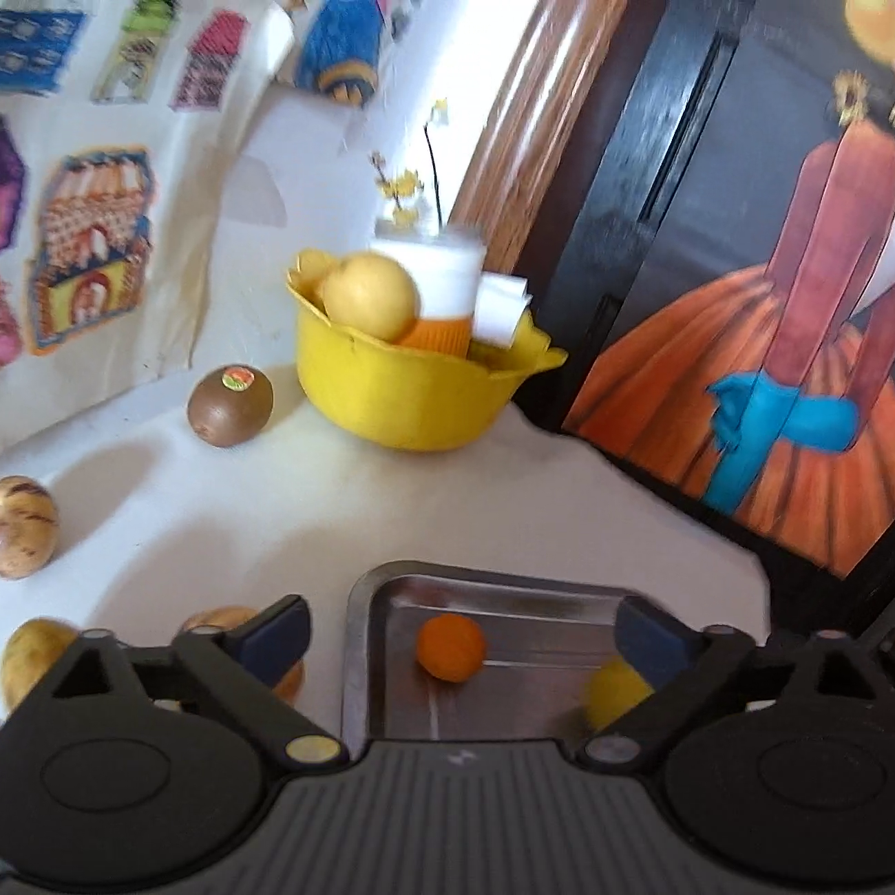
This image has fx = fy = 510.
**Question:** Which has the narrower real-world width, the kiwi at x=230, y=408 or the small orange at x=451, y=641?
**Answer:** the small orange

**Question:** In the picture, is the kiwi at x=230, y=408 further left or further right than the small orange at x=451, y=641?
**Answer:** left

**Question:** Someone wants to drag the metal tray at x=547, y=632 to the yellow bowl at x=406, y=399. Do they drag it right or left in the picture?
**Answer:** left

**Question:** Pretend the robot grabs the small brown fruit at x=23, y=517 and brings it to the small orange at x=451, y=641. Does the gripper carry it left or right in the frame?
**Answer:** right

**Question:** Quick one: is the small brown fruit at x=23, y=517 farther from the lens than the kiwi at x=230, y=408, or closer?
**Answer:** closer

